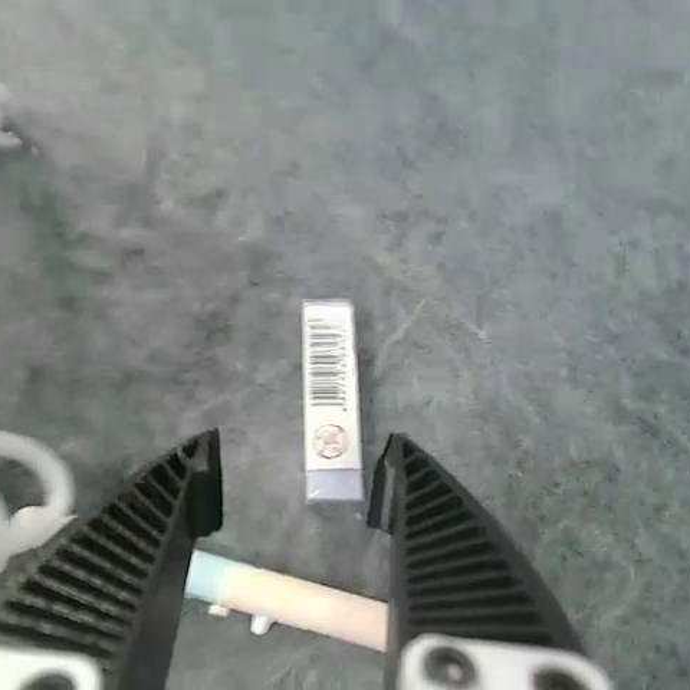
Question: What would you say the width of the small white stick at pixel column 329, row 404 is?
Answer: 17mm

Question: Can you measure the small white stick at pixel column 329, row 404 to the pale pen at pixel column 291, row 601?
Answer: 58mm

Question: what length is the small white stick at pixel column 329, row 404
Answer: 64mm

